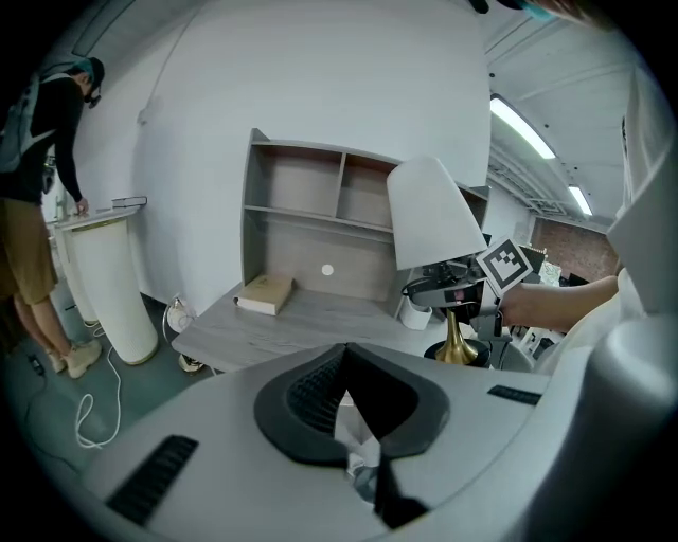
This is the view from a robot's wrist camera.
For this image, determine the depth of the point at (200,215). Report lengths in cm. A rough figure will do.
60

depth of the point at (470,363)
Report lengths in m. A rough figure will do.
0.22

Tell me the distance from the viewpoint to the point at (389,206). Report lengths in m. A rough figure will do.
0.62

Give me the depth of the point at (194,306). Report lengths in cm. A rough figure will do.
78

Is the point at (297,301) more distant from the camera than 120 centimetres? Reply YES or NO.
NO

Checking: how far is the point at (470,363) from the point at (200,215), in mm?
1085

